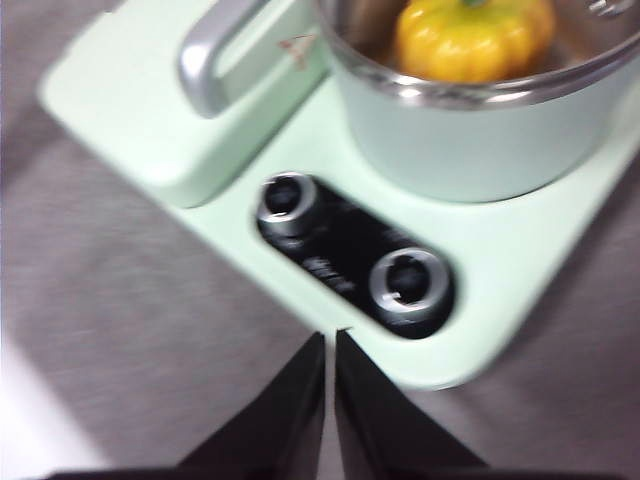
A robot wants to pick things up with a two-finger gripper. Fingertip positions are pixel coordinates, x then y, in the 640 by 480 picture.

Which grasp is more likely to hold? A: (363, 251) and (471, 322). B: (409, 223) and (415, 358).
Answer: A

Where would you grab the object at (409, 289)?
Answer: [[357, 300], [469, 283]]

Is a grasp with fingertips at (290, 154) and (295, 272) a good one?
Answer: Yes

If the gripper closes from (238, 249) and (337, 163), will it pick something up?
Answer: No

